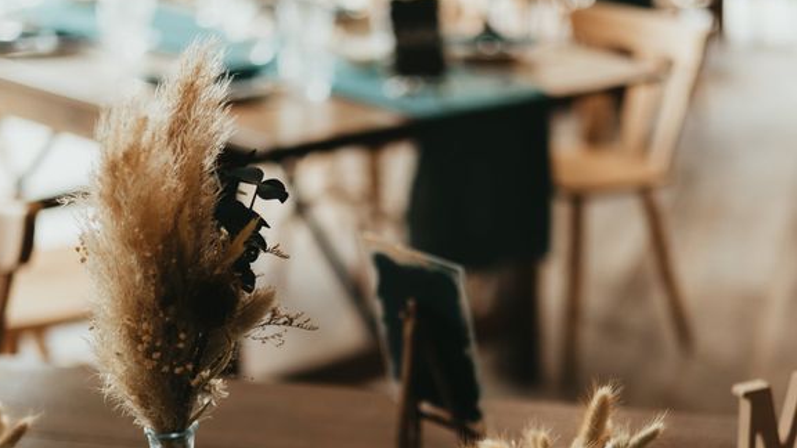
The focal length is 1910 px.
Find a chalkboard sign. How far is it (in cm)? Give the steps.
Position in the image: (426, 338)
Endpoints: (401, 246), (462, 437)
Span in pixels = sqrt((462 - 401)**2 + (437 - 246)**2) = 201 px
Physical span ~ 19.9 cm
Distance from the camera = focal length * physical span / span in pixels = 1910 * 19.9 / 201 = 189.1 cm
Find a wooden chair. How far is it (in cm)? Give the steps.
Position in the image: (630, 144)
Endpoints: (572, 376), (649, 11)
Span in pixels = sqrt((649 - 572)**2 + (376 - 11)**2) = 373 px
Physical span ~ 69.9 cm
Distance from the camera = focal length * physical span / span in pixels = 1910 * 69.9 / 373 = 357.9 cm
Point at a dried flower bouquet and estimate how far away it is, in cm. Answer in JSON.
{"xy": [173, 260], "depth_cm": 155.3}
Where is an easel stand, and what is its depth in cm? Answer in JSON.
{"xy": [410, 398], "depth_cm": 191.4}
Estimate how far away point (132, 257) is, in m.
1.554
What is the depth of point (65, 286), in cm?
298.5
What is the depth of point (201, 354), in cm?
158.7
